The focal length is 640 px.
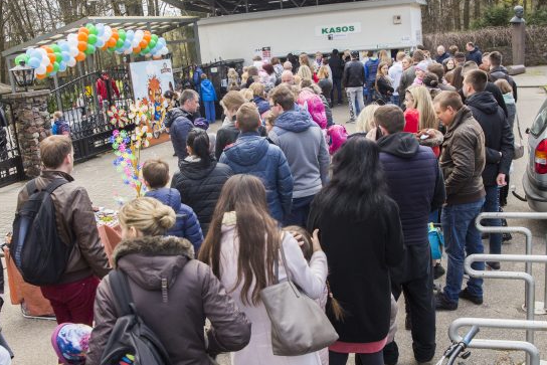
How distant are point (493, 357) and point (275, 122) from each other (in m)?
2.83

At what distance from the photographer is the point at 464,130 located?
5.54 meters

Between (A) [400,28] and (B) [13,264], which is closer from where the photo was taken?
(B) [13,264]

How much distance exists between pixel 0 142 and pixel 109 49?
3966 mm

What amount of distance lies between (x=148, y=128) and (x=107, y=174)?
707 cm

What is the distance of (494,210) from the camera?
6.78 meters

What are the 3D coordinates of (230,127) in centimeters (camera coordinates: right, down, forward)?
(-42, -53, 623)

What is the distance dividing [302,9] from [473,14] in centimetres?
1843

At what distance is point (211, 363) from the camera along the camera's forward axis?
2.80m

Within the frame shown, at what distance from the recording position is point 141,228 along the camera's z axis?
2755mm

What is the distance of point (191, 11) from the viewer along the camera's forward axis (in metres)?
26.2

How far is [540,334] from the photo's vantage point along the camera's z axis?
5196 millimetres

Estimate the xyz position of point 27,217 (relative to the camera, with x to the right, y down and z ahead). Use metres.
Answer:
(-1.59, 0.23, 4.10)

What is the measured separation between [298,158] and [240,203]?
3.01 meters

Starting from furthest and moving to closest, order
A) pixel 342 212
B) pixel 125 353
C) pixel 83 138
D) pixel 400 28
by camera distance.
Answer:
pixel 400 28 > pixel 83 138 > pixel 342 212 > pixel 125 353

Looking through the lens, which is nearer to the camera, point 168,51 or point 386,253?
point 386,253

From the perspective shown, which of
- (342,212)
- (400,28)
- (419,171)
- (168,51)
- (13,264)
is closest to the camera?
(342,212)

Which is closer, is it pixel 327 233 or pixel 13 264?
pixel 327 233

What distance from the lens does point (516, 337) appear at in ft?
16.9

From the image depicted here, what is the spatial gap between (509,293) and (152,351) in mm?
4483

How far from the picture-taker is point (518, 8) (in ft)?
73.8

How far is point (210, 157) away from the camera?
5029 mm

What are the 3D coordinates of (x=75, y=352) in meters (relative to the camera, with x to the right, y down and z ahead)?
(-0.89, 0.76, 2.83)
